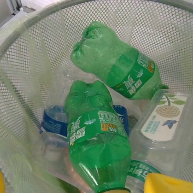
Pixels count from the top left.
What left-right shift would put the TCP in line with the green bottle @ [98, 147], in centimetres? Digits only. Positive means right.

2

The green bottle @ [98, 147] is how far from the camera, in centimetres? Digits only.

16

